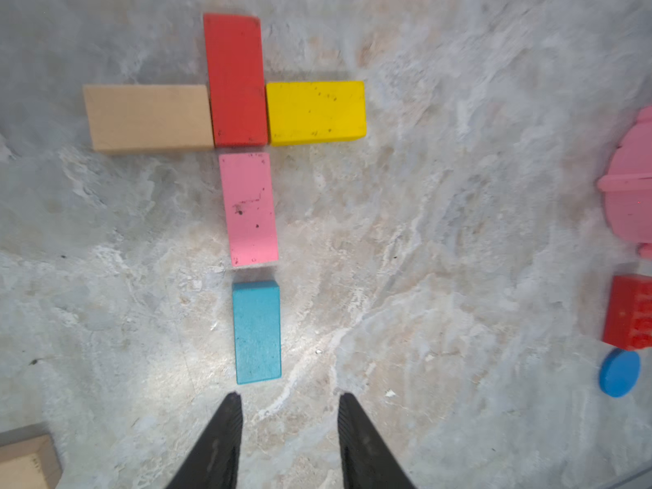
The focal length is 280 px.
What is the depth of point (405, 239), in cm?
20.7
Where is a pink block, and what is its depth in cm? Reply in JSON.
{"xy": [246, 182], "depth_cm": 15.8}
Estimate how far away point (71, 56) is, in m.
0.142
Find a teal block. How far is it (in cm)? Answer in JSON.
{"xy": [254, 297], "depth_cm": 17.0}
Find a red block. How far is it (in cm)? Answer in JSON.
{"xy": [233, 34], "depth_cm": 14.5}
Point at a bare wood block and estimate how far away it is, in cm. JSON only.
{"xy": [143, 117], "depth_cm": 14.1}
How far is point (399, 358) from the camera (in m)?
0.220
